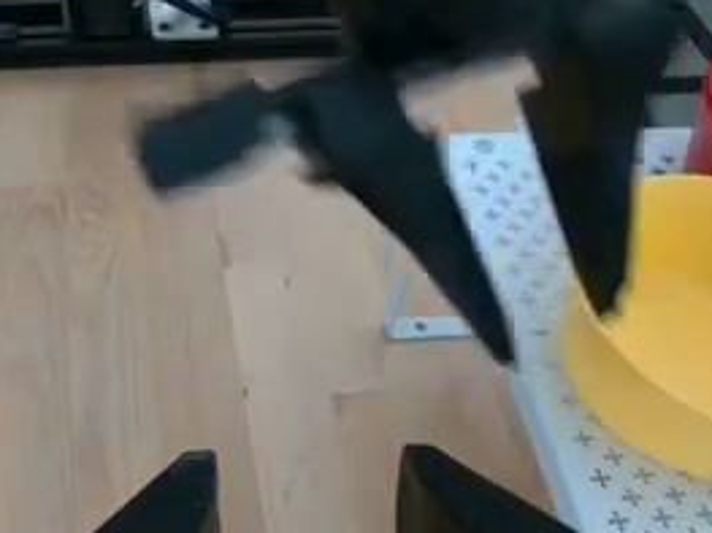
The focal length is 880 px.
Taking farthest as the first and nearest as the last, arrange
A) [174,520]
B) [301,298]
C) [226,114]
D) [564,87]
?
[301,298] → [564,87] → [226,114] → [174,520]

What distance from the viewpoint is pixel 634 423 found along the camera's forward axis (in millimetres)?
310

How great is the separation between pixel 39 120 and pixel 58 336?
0.195 meters

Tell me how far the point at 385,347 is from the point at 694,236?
0.191 metres

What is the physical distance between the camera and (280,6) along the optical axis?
2.313 feet

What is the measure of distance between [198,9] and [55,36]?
109 mm

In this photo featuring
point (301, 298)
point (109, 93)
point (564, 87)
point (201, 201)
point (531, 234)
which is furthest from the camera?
point (109, 93)

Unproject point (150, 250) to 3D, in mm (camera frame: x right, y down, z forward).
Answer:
(-128, -10, 531)

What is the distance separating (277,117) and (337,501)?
272mm

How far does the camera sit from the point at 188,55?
2.173 ft

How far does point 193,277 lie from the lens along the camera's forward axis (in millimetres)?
522

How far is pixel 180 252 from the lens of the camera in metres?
0.533

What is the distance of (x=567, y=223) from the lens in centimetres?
26.4

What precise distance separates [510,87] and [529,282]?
1.189ft

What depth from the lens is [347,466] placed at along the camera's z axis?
0.451 meters

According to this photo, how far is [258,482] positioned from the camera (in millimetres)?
435

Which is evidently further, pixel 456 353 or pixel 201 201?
pixel 201 201

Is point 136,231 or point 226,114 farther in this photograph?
point 136,231

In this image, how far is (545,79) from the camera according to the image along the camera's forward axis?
257 millimetres

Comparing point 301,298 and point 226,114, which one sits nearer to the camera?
point 226,114

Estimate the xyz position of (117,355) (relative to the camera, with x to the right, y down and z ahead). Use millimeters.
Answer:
(-133, 49, 472)

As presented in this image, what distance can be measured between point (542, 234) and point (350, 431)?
0.149 metres

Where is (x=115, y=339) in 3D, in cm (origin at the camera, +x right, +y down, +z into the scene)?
(-13.7, 4.1, 48.1)
